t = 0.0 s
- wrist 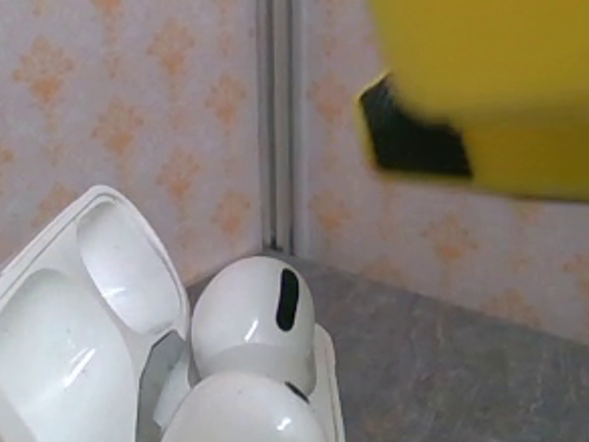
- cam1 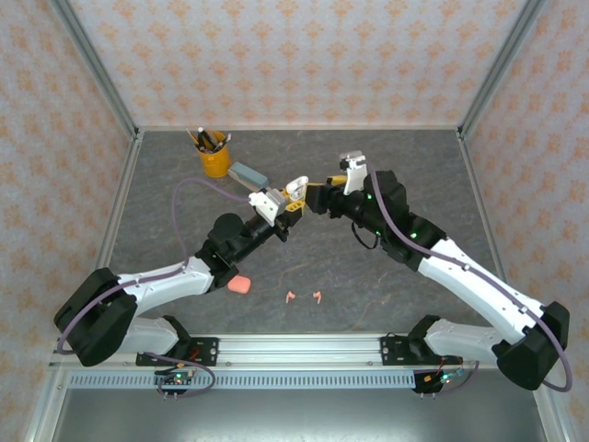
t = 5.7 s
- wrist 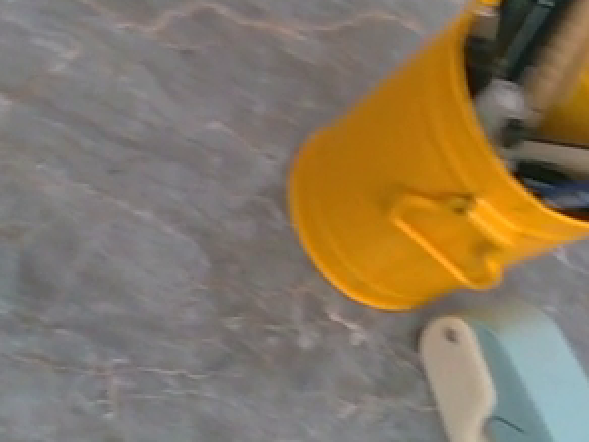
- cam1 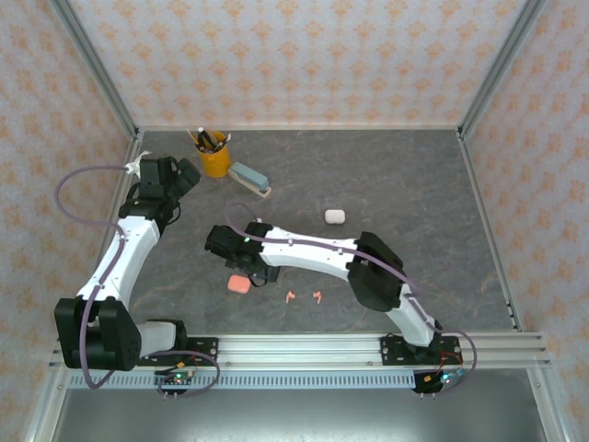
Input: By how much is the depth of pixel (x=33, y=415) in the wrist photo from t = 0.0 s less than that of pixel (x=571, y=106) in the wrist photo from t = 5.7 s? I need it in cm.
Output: 26.1 cm
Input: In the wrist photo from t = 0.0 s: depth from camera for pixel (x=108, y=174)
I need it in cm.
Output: about 70.7 cm
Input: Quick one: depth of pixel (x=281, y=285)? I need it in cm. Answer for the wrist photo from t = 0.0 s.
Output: about 9.4 cm
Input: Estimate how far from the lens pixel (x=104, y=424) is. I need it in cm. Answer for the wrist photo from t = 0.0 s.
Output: about 6.7 cm
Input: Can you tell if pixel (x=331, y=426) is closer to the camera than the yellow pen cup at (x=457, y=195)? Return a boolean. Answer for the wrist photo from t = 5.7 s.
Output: false
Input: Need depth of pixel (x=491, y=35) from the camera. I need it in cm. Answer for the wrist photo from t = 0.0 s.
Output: about 6.4 cm
